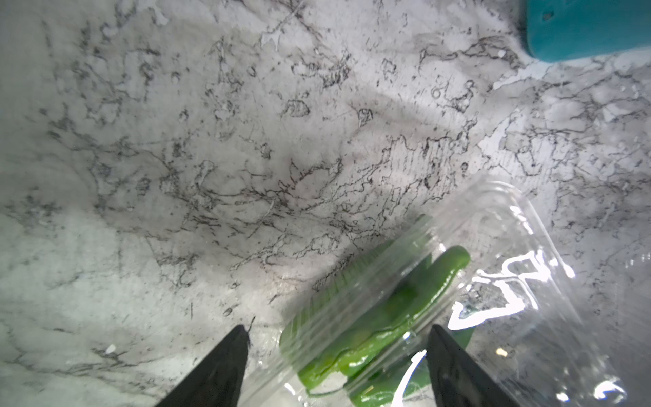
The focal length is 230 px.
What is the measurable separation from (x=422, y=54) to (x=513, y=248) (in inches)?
5.42

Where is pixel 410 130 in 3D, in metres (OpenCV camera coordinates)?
(0.047, -0.042, 0.134)

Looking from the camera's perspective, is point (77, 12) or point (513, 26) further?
point (513, 26)

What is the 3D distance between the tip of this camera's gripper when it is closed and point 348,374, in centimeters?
2.5

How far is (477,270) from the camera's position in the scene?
160 millimetres

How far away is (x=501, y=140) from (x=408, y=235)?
8.1cm

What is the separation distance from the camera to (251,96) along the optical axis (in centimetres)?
11.9

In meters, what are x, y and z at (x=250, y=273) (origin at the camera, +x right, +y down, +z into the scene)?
(-0.047, 0.037, 0.134)

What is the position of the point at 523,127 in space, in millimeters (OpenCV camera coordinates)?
(123, -47, 145)

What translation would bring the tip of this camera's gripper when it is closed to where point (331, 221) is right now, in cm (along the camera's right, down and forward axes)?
(0.0, -4.2, 4.1)

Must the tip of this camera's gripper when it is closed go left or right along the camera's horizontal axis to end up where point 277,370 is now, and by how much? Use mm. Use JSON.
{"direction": "left", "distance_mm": 35}

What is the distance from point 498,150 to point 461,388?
0.132 metres

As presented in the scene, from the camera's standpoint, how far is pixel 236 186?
12.5 cm

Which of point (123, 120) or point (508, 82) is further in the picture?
point (508, 82)

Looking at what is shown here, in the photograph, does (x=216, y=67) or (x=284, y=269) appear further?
(x=284, y=269)

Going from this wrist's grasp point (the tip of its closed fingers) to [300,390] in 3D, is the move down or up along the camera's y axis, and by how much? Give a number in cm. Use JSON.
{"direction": "down", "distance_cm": 6.4}

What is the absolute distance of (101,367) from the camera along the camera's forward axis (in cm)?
12.9

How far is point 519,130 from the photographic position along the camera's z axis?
145 mm

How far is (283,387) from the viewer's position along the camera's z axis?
0.149 metres

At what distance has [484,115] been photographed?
0.140 metres

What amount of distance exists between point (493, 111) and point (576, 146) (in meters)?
0.069

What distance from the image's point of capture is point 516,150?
147mm

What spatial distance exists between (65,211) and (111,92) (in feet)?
0.199

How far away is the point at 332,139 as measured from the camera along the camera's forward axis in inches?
5.06

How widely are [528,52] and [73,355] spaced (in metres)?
0.311
